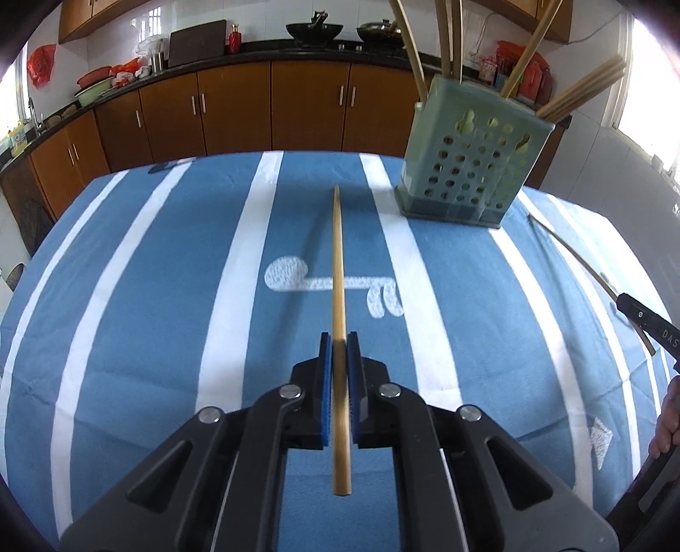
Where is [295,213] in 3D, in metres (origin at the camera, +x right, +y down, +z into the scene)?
(-0.041, -0.060, 0.240)

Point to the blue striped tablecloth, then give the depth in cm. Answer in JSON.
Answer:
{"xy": [170, 297], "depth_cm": 16.6}

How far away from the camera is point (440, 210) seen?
0.819 feet

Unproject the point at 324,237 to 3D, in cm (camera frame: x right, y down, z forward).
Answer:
(-1.2, -3.4, 22.3)

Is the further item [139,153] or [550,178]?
[550,178]

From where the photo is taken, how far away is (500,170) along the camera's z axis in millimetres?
206

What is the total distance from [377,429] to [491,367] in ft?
0.433

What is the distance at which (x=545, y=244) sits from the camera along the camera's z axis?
0.265m

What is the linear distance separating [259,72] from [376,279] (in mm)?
1287

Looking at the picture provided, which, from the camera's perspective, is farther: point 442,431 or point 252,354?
point 252,354

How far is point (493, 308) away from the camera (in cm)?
18.9

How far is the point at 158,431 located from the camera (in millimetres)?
105

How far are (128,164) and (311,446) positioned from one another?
1.862m

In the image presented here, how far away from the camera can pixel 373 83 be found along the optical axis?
1.026 metres

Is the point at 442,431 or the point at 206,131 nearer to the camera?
the point at 442,431

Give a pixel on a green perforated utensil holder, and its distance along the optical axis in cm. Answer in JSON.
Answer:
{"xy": [472, 170], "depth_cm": 21.0}

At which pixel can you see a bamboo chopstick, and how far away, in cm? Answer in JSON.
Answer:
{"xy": [338, 272], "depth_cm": 15.8}

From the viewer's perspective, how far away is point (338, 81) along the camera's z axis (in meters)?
1.010

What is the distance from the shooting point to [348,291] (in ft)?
0.613

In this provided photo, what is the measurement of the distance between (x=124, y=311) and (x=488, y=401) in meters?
0.272
